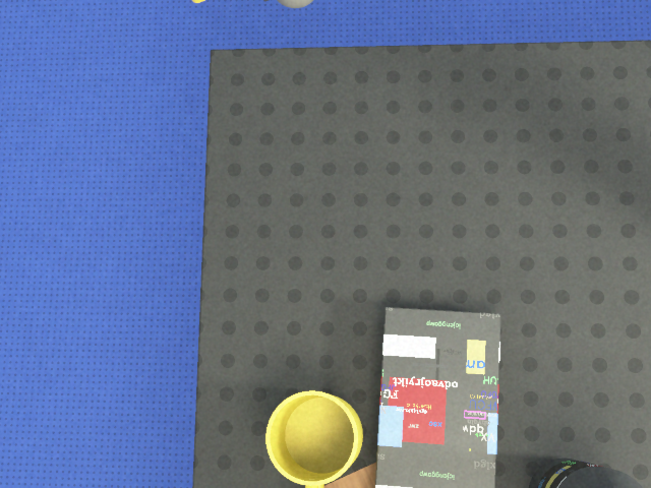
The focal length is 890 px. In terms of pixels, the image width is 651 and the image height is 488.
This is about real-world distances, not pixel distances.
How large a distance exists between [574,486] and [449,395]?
141mm

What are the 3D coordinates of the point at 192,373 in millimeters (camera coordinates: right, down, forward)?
(-209, 204, 1398)

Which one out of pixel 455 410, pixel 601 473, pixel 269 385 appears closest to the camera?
pixel 601 473

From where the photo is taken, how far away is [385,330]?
707 mm

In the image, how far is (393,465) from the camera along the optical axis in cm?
68.7

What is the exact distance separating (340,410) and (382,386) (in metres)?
0.053

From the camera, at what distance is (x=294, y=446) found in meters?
0.729

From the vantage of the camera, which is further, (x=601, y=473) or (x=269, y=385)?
(x=269, y=385)

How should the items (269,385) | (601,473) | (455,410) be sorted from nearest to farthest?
(601,473) < (455,410) < (269,385)

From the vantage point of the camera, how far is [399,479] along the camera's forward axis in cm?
68.5

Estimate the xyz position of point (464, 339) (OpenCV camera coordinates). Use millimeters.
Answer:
(109, 75, 701)

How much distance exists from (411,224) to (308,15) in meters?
0.827

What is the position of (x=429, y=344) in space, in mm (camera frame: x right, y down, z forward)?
(82, 79, 703)

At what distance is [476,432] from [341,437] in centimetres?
11.2

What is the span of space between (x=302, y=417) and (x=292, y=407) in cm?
3.5

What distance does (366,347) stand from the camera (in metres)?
0.745

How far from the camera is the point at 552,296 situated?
0.741 meters

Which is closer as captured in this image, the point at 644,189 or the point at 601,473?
the point at 601,473

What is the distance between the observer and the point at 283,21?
1.498m

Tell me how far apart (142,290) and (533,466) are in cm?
85.5

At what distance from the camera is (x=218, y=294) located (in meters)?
0.763

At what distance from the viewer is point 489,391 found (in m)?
0.692
